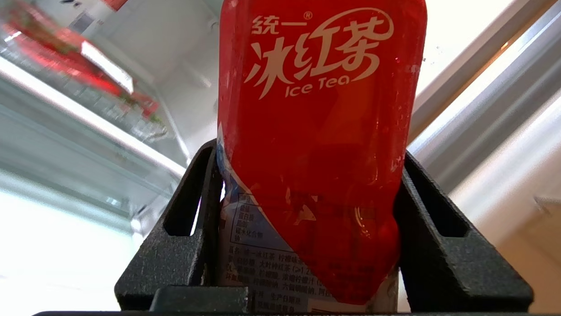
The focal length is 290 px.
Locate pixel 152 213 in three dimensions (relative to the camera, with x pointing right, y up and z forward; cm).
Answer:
(-16.4, -7.0, 37.4)

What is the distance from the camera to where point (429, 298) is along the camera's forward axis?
7.0cm

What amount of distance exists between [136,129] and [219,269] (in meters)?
0.268

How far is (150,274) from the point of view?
6.4cm

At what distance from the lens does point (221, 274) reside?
0.081m

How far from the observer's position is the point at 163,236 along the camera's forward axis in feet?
0.241

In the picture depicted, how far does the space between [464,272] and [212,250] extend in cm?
6.0

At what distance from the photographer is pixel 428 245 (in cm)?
7.1

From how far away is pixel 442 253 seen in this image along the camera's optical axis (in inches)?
2.60

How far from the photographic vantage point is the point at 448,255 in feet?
0.214

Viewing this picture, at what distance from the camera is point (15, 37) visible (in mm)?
221

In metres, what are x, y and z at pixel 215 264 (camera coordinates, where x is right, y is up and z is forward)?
(-0.018, -0.030, 0.082)

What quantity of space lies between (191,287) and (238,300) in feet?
0.034

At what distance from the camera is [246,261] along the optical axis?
0.077 m

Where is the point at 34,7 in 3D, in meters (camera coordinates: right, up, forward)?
(-0.213, 0.130, 0.251)
